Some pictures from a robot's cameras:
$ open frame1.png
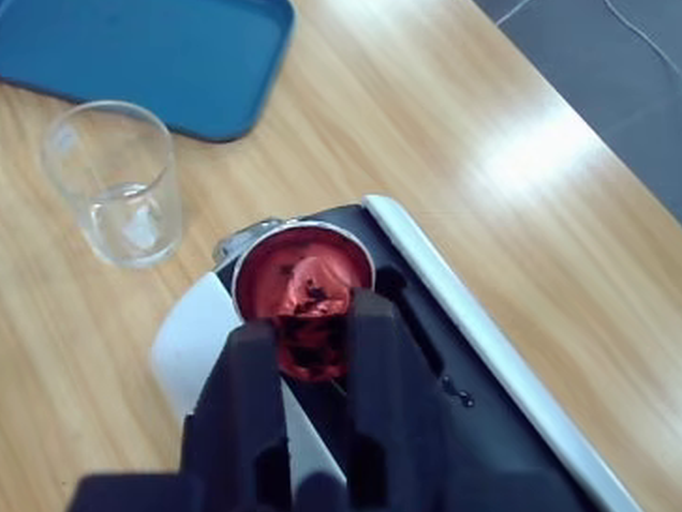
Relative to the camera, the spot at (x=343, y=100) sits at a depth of 19.2 inches.
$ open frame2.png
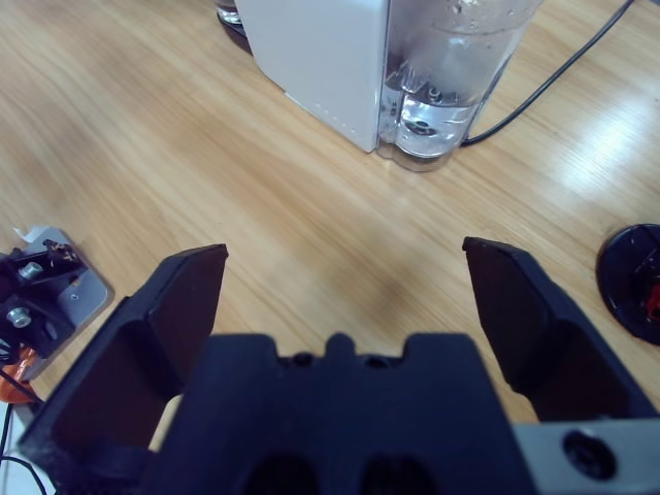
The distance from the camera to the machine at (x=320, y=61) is 10.1 inches.
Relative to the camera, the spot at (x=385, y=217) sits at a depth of 11.7 inches.
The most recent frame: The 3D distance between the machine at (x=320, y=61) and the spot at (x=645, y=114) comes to 13.7 inches.
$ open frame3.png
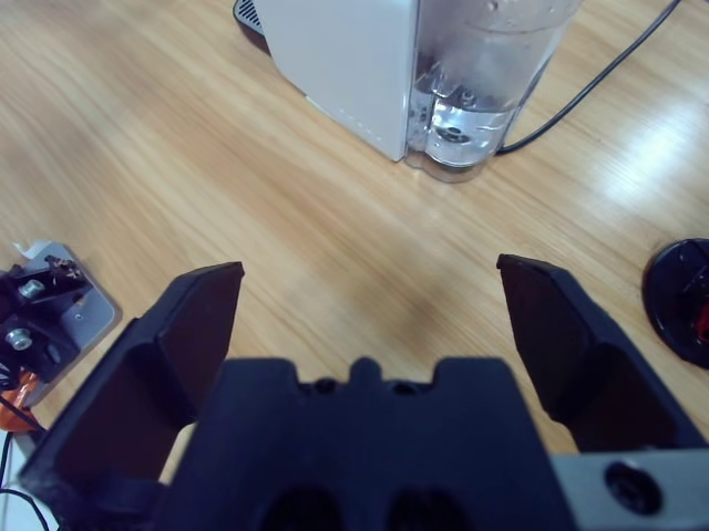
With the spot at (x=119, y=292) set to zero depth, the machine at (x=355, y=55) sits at -2.2 inches.
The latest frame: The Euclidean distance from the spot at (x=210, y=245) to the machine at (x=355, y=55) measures 7.8 inches.
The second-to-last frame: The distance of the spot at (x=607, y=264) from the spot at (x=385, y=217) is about 7.9 inches.
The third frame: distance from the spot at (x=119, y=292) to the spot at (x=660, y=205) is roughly 19.4 inches
